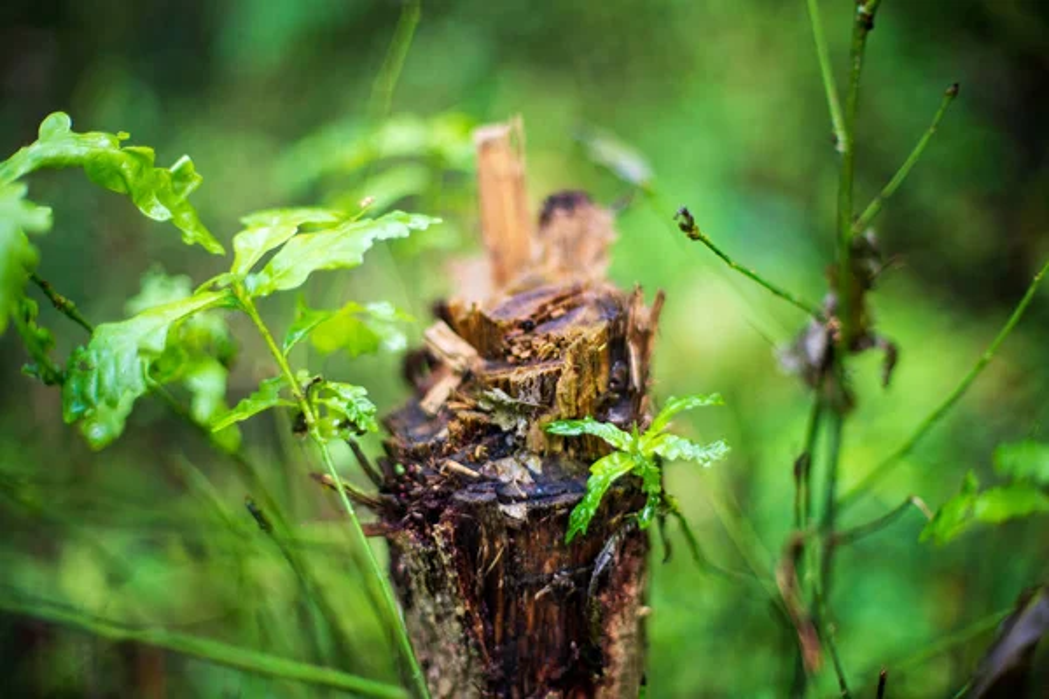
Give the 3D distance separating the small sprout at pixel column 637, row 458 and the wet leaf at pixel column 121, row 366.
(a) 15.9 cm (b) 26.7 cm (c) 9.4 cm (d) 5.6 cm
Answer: a
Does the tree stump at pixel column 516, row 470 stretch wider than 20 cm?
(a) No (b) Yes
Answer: a
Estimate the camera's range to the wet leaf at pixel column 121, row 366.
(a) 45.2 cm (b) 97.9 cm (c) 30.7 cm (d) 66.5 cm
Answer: c
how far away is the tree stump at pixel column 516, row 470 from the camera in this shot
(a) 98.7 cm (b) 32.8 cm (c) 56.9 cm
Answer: b
